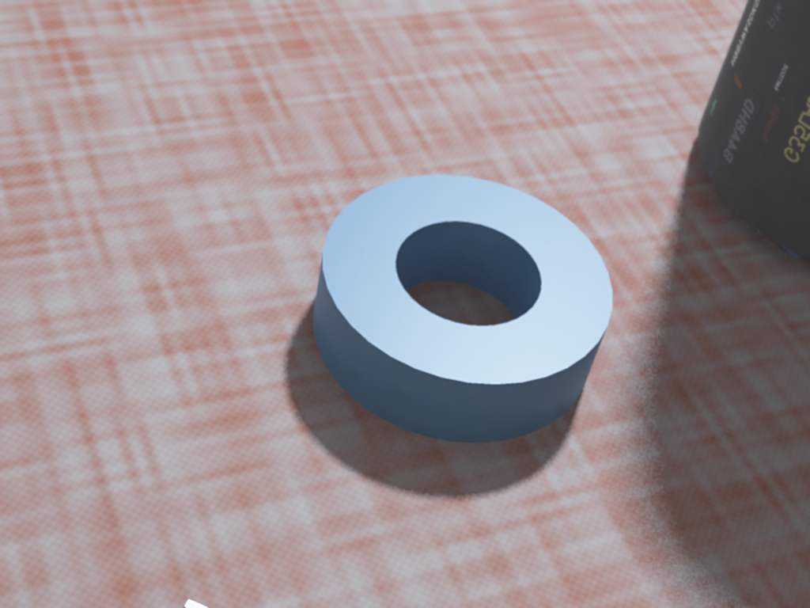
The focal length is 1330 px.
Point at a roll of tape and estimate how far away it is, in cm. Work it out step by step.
Pixel: (444, 357)
Edge pixels: (318, 281), (602, 337)
Size in pixels = sqrt((602 - 318)**2 + (337 - 281)**2) = 289 px
Real size ~ 6.1 cm
Distance = focal length * real size / size in pixels = 1330 * 6.1 / 289 = 28.1 cm
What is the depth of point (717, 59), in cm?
39.3
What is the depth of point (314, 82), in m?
0.355
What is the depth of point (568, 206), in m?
0.335
